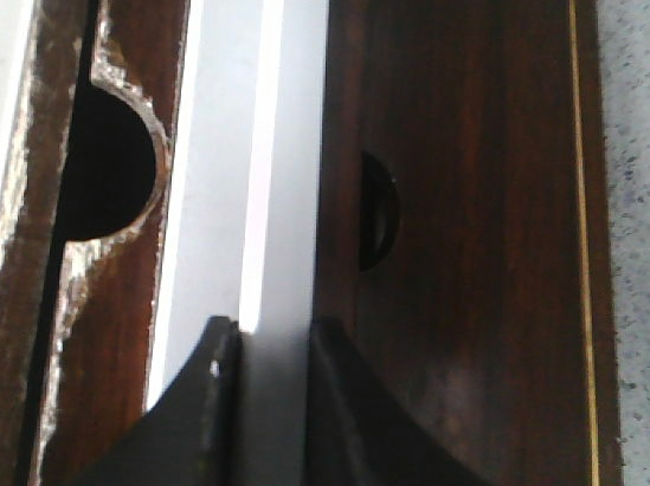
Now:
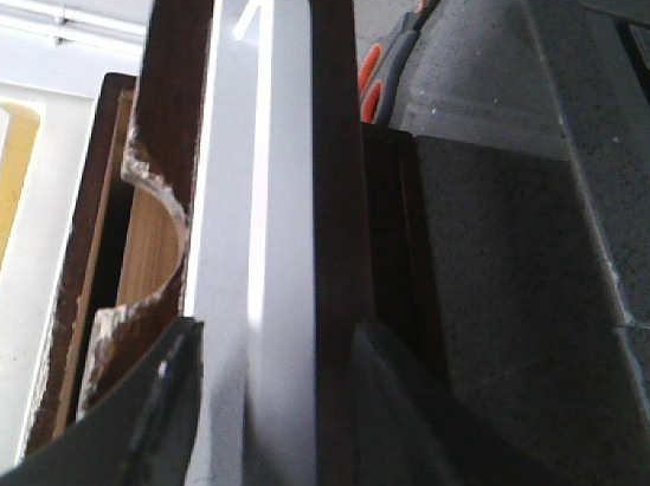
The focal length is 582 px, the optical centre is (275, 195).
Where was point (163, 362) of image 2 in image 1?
on the gripper
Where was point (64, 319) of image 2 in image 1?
[50, 81]
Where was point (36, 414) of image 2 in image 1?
[5, 250]
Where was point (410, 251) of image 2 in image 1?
[571, 47]
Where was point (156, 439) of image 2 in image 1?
on the gripper
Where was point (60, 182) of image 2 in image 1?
out of view
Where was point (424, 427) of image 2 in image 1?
on the gripper
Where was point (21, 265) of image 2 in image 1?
out of view
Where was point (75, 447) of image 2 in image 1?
on the gripper
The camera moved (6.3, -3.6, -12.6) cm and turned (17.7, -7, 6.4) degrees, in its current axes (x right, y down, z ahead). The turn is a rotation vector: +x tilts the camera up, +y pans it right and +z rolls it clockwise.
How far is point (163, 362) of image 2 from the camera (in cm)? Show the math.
In image 1: it moves with the camera, so can't triangulate
Depth by eye ≈ 9.2 cm
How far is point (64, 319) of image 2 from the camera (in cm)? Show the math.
In image 1: (50, 81)
Lens distortion: small
Without the rotation = (50, 81) rotated by (-17.7, 7, -6.4) degrees = (129, 284)
Disparity in x = 129 - 64 = 65 px
Pixels from centre = 129 - 275 = -146 px
Depth = (focal length × move right - pixels from centre × move ahead) / disparity = (582 × 6.3 - (-146) × (-12.6)) / 65 = (3666.6 - 1839.6) / 65 = 1827 / 65 = 28.1 cm
